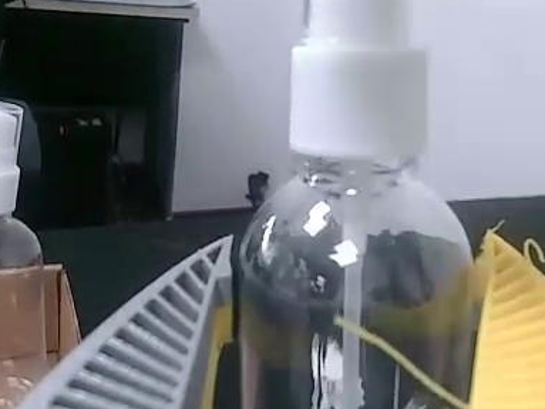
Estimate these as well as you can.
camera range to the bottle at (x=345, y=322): 108 millimetres
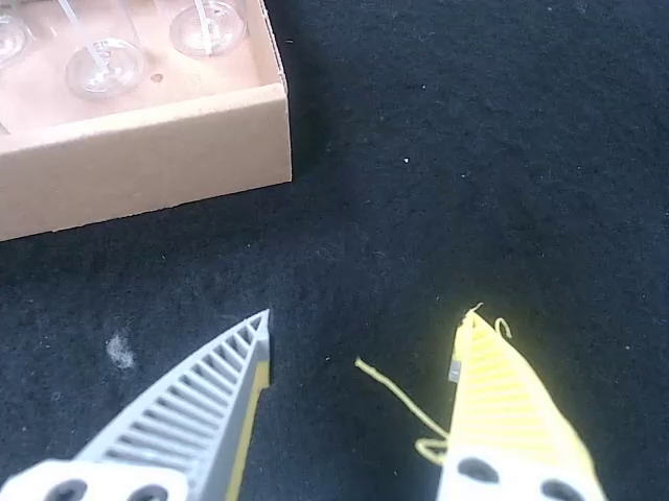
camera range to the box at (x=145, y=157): 181 millimetres
